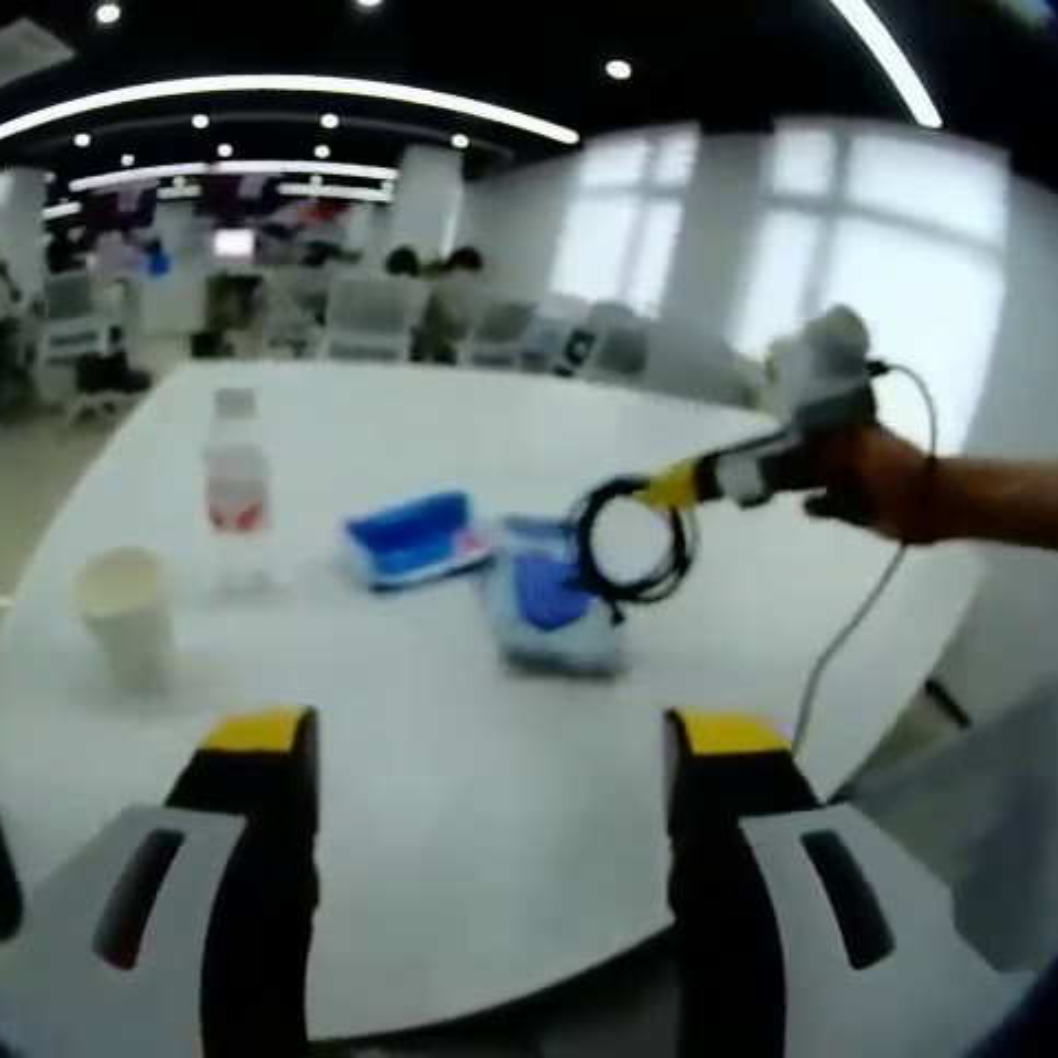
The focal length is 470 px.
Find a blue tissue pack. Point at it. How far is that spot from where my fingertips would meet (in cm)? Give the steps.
Where the fingertips would meet: at (481, 700), depth ≈ 12.4 cm
Blue tissue pack: at (422, 541), depth ≈ 45.1 cm
Forward = object depth − fingertip depth = 45.1 − 12.4 = 32.7 cm
Right of the fingertips ≈ -6.3 cm
Down from the fingertips ≈ -3.0 cm
Straight-line distance = √(forward² + right² + down²) = √(32.7² + (-6.3)² + (-3.0)²) = 33.4 cm
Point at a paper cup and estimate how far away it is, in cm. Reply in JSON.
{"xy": [117, 589], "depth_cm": 23.2}
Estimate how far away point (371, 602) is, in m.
0.388
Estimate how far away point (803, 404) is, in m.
0.240
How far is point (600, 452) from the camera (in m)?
0.832
